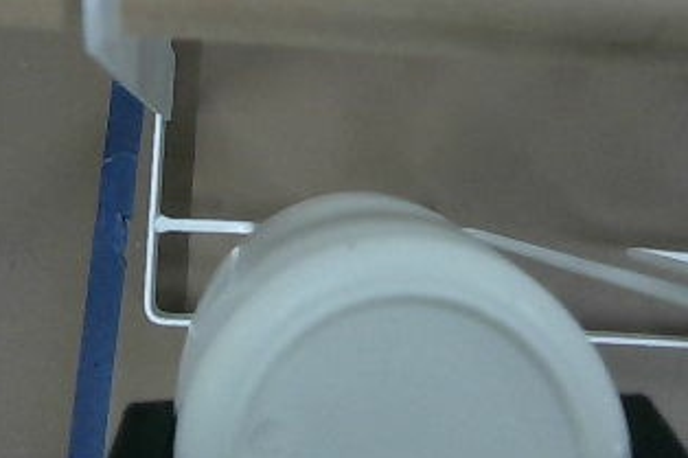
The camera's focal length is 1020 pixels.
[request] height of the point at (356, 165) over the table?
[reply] 0.0 cm
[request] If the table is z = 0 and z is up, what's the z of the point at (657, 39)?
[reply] 17.1 cm
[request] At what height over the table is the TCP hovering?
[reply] 13.4 cm
